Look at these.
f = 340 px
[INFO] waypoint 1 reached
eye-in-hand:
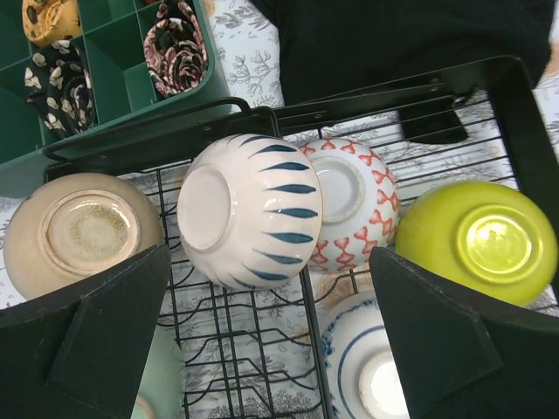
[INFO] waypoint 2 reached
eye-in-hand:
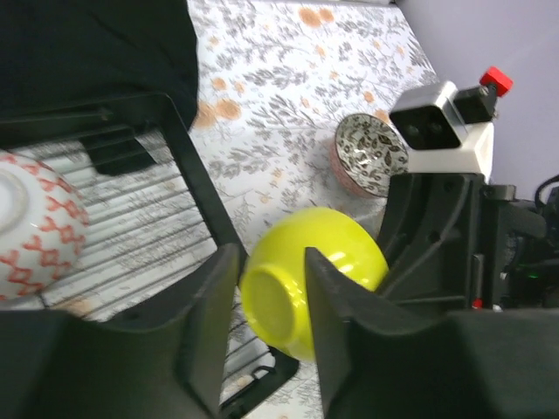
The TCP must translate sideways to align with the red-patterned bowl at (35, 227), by 6 inches to the left.
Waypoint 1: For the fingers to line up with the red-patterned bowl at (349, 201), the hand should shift 2 inches to the right.
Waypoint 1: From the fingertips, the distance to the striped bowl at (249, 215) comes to 2 inches.
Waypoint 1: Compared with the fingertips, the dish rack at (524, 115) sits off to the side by 8 inches to the right.
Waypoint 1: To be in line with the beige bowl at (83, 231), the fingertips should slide 5 inches to the left.
